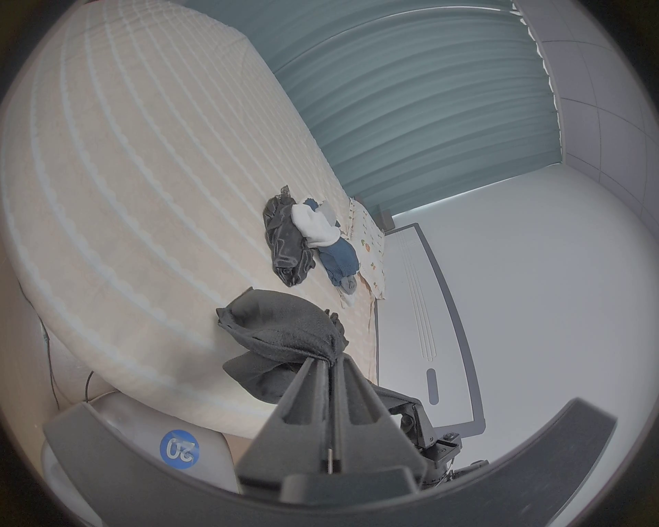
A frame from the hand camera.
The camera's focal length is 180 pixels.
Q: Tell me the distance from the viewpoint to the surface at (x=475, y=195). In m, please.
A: ~1.31 meters
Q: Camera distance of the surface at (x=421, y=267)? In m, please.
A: ~1.07 meters
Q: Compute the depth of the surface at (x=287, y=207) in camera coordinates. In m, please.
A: ~0.45 meters
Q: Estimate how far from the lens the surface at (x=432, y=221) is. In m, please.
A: ~1.37 meters
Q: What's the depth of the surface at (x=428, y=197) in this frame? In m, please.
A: ~1.57 meters
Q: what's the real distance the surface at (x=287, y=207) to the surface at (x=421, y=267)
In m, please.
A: ~0.96 meters
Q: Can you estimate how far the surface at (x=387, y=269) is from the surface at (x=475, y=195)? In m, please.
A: ~1.18 meters
